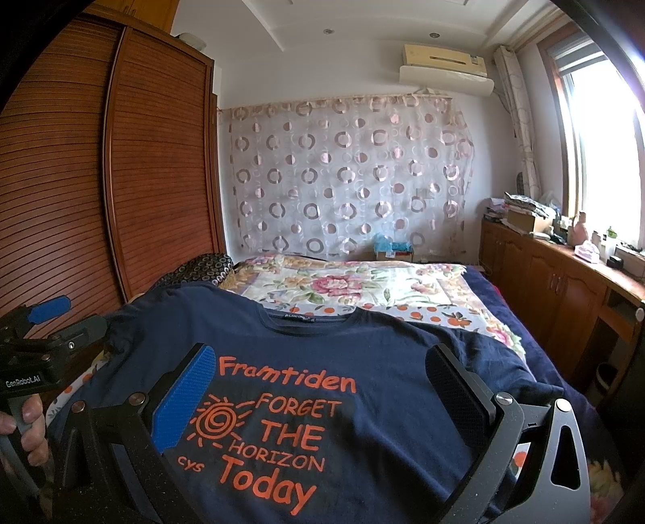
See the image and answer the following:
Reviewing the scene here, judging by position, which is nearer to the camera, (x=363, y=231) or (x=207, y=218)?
(x=207, y=218)

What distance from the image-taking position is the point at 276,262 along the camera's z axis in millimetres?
1479

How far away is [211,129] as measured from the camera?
46.91 inches

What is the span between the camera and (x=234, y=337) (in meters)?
0.393

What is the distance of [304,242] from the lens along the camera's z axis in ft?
7.379

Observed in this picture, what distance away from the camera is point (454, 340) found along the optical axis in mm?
351

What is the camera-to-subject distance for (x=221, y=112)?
1.955 metres

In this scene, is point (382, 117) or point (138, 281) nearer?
point (138, 281)

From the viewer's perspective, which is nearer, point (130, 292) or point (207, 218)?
point (130, 292)

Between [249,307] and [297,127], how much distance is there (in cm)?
196.6

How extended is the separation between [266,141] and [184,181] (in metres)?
1.213

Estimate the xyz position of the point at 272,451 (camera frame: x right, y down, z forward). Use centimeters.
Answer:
(-4.9, 17.8, 20.4)

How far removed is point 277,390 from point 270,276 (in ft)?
3.403

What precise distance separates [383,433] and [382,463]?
3.8 centimetres

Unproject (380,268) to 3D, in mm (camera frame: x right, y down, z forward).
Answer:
(336, -35, 1400)

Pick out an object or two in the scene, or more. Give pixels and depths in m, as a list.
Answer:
- dark blue T-shirt (363, 363): 0.334 m
- flowery blanket (343, 282): 1.225 m
- bed (476, 323): 0.402 m

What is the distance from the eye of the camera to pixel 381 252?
1.964 m

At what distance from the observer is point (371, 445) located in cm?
20.5
